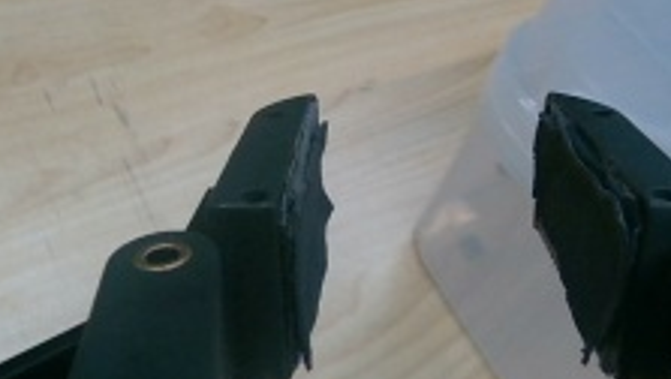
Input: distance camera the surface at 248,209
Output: About 3.2 in
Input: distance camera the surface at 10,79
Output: About 12.1 in
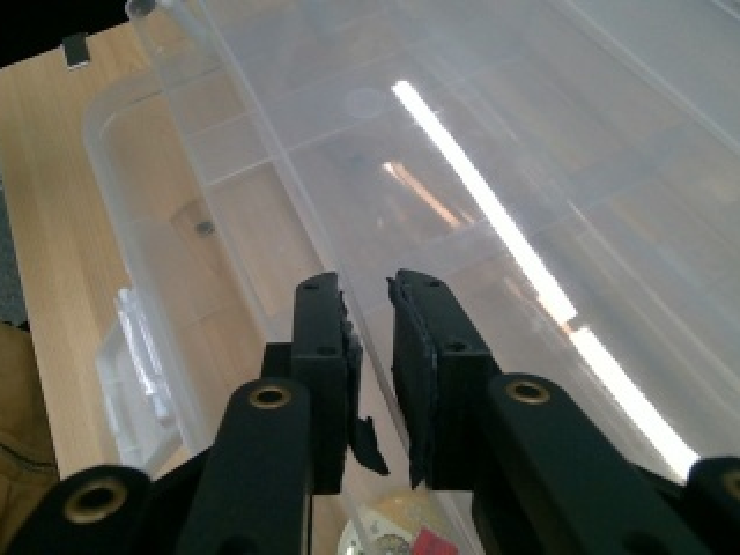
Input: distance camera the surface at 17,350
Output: About 11.8 in
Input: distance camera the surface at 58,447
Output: About 10.5 in
